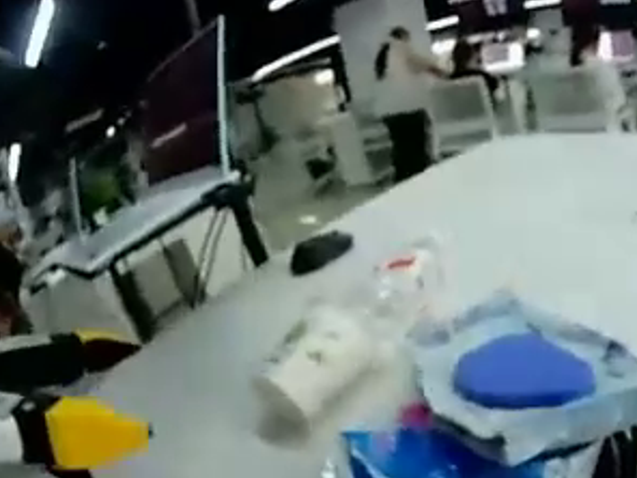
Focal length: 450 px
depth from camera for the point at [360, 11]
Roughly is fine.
484 centimeters
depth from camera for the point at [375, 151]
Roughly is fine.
409 centimeters
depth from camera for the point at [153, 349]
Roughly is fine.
57 centimeters
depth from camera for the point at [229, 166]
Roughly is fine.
64 centimeters
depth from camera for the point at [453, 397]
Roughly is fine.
24 centimeters
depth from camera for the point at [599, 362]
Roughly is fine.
23 centimeters
